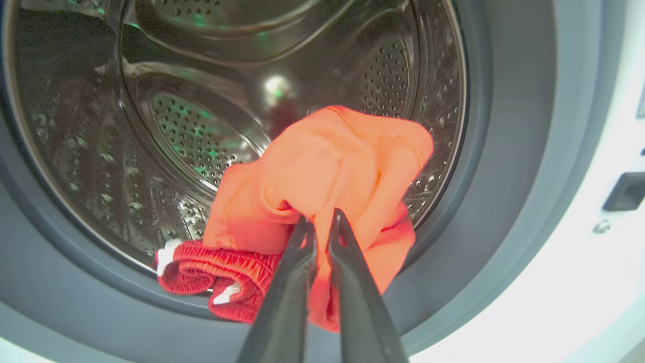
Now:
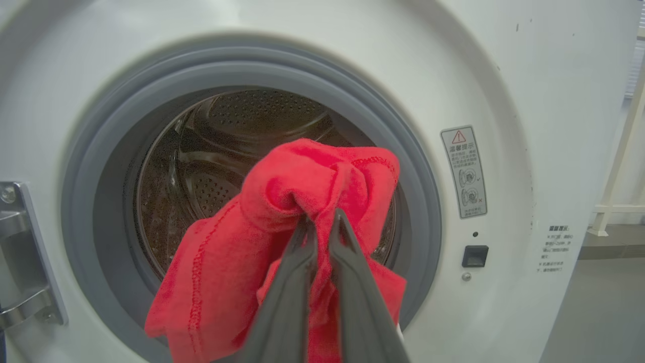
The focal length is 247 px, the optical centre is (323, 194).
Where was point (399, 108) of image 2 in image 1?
out of view
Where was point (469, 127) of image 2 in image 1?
out of view
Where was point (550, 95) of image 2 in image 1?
out of view
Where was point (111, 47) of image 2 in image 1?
out of view
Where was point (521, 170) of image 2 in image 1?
out of view
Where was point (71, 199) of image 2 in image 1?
out of view
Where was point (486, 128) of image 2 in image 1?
out of view
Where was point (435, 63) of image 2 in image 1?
out of view
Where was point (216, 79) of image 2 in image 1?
out of view
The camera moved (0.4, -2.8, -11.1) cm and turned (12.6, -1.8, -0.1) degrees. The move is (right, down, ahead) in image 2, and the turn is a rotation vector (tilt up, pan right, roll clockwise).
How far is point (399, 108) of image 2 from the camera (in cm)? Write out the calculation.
Same point in image 1: out of view, so can't triangulate
Estimated depth ≈ 18.9 cm
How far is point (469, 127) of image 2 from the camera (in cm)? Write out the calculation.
Same point in image 1: out of view, so can't triangulate
Estimated depth ≈ 19.6 cm
